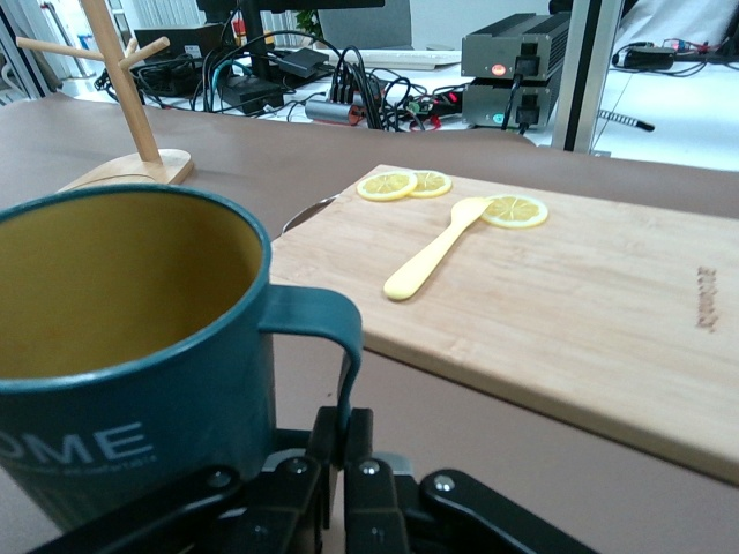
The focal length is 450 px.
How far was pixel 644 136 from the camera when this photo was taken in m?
0.582

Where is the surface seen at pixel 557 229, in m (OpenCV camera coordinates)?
(0.147, -0.042, 0.356)

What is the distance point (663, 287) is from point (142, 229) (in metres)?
0.301

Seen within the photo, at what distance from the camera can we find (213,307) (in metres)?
0.149

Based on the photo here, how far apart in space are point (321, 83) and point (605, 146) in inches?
24.62

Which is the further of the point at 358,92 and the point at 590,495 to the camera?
the point at 358,92

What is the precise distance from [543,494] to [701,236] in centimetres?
25.3

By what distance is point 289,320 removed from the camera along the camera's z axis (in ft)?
0.365

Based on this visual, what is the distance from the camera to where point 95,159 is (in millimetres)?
643

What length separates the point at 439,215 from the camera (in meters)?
0.389

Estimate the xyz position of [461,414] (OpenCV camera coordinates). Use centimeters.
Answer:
(4.7, 7.1, 24.0)

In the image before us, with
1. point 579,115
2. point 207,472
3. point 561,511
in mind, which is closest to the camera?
point 207,472

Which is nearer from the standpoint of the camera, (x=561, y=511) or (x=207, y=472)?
(x=207, y=472)

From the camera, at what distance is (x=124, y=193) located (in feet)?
0.430

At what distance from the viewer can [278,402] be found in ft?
0.842

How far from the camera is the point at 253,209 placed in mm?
467

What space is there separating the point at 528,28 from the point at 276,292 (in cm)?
65.9
